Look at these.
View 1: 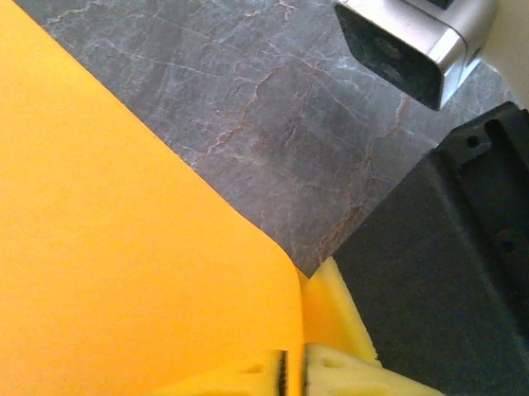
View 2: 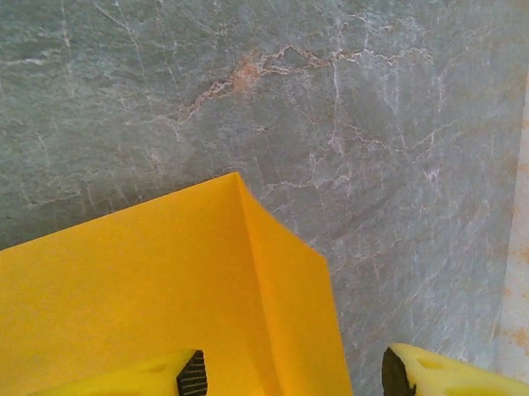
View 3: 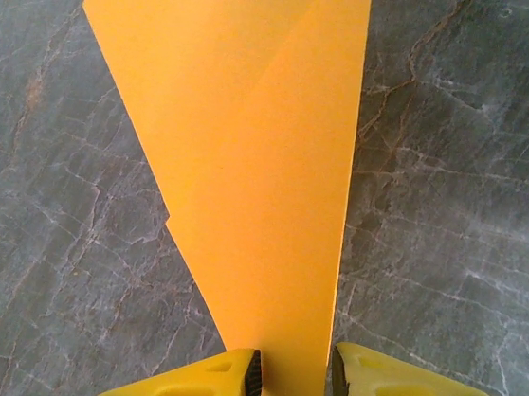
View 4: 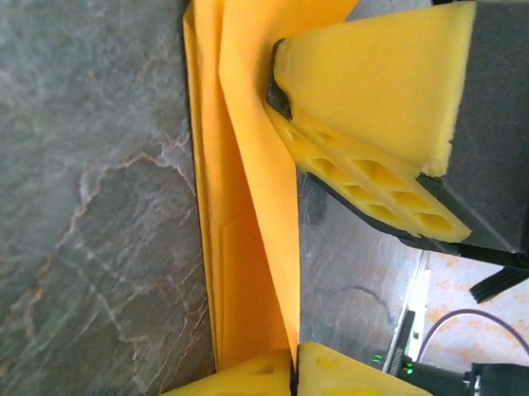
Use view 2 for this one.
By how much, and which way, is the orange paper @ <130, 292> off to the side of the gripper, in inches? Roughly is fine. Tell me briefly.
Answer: 2 in left, roughly.
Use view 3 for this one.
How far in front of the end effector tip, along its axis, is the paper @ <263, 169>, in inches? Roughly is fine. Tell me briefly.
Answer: 2 in forward.
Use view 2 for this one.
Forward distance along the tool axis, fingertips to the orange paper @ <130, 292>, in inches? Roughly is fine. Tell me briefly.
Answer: About 1 in, forward only.
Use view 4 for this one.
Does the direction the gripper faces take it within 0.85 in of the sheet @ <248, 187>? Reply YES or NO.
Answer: NO
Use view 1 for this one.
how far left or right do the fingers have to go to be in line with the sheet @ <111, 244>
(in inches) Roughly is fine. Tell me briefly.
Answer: 2 in left or so.
